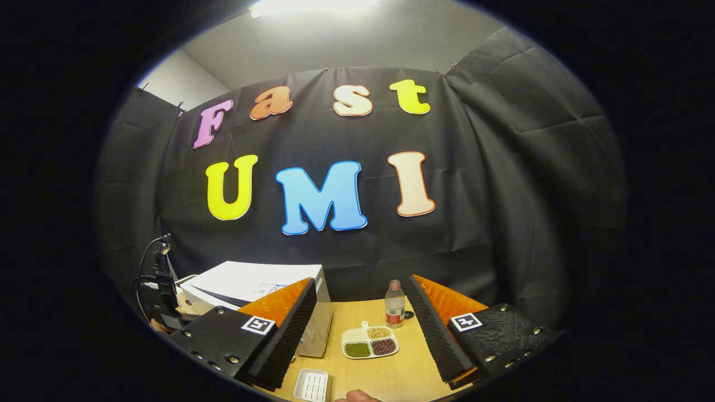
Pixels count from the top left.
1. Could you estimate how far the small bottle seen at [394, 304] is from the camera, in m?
It's about 0.438 metres away.
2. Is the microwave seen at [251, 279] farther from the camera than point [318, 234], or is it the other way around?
The more distant is point [318, 234].
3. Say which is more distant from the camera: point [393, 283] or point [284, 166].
I'd go with point [284, 166].
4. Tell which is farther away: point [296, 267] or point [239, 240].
Probably point [239, 240].
